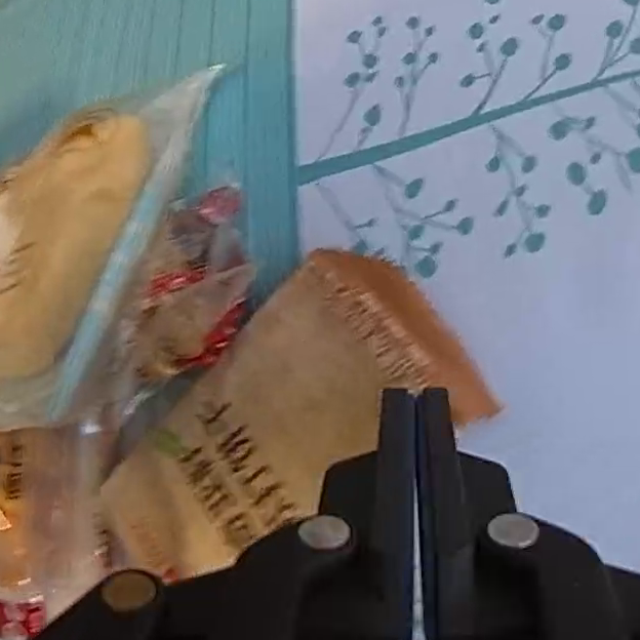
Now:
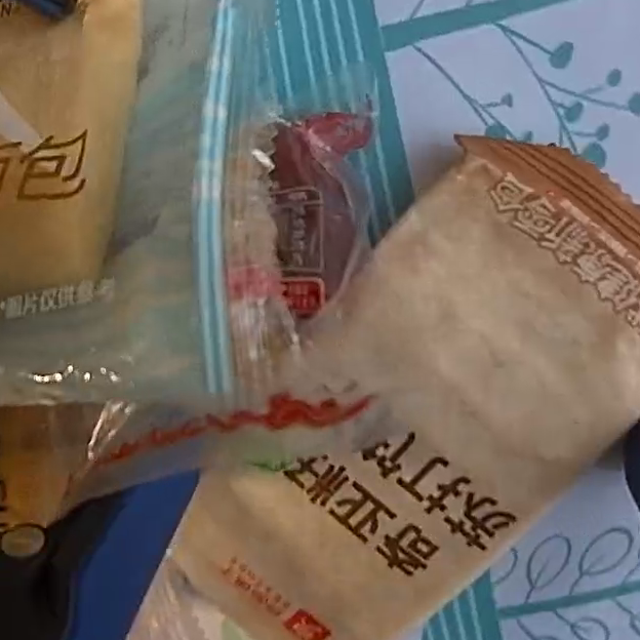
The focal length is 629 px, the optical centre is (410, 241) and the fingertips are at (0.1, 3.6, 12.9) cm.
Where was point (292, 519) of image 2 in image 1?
[177, 495]
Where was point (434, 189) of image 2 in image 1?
[287, 280]
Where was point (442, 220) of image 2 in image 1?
[289, 302]
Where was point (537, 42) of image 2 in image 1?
[399, 178]
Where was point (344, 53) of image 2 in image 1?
[274, 185]
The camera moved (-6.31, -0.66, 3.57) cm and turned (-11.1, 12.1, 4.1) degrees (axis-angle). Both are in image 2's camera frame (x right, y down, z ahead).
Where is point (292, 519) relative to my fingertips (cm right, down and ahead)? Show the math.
In image 1: (177, 495)
Lens distortion: too large to triangulate
Depth by eye ≈ 10.3 cm
Right of the camera ≈ -2.1 cm
Down from the camera ≈ 4.9 cm
From the fingertips = (right, down, depth) - fingertips = (-2.1, 4.9, 10.3) - (0.1, 3.6, 12.9) = (-2.2, 1.3, -2.6) cm
Between the fingers? maybe
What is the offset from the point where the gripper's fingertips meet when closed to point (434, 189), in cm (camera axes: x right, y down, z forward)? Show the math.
In image 1: (287, 280)
Lens distortion: small
Without the rotation = (287, 280) rotated by (11.1, -12.1, -4.1) degrees = (138, 170)
Parallax in x = 138 - 434 = -296 px
Pixels from centre = 138 - 410 = -272 px
Depth = (focal length × move right - pixels from centre × move ahead) / parallax = (629 × (-6.31) - (-272) × 3.57) / (-296) = (-3968.99 - (-971.04)) / (-296) = -2997.95 / (-296) = 10.1 cm
Right of the camera = (x - centre x) × depth / focal length = (434 - 410) × 10.1 / 629 = 0.4 cm
Down from the camera = (y - centre y) × depth / focal length = (189 - 241) × 10.1 / 629 = -0.8 cm
From the fingertips = (right, down, depth) - fingertips = (0.4, -0.8, 10.1) - (0.1, 3.6, 12.9) = (0.3, -4.4, -2.8) cm
Between the fingers? no
